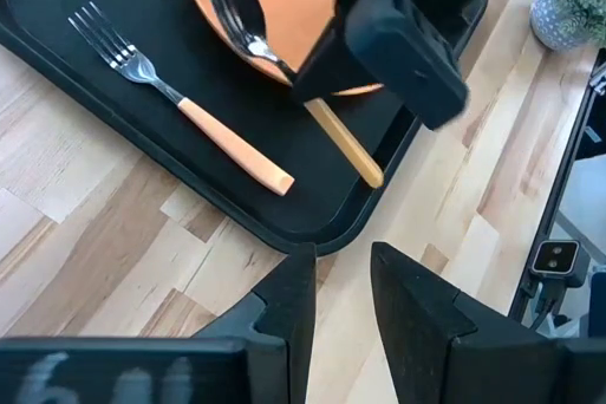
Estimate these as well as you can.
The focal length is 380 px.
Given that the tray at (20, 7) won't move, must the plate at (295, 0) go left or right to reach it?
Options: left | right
left
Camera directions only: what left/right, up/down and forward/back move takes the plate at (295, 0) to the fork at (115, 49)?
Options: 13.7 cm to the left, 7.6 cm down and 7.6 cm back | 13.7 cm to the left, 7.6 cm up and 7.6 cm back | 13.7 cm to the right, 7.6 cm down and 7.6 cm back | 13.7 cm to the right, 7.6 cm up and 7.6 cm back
13.7 cm to the left, 7.6 cm down and 7.6 cm back
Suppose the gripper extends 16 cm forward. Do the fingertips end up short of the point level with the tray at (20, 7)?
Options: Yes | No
Yes
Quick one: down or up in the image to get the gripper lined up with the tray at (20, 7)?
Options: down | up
up
